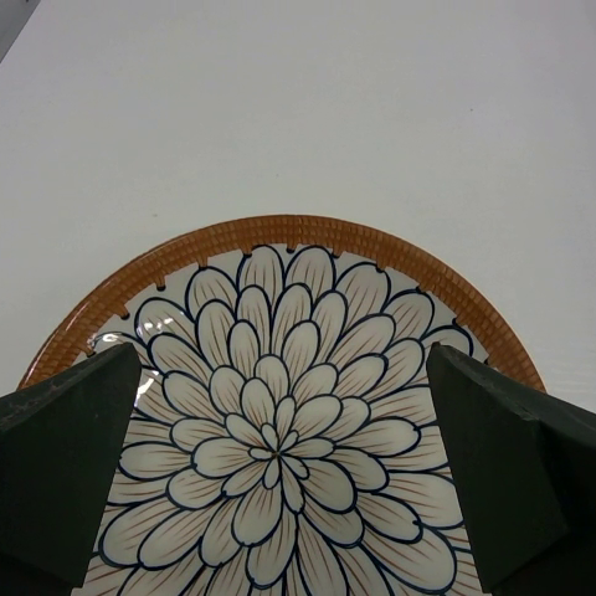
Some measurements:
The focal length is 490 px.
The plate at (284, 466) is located 7 cm from the end effector's fingertips.
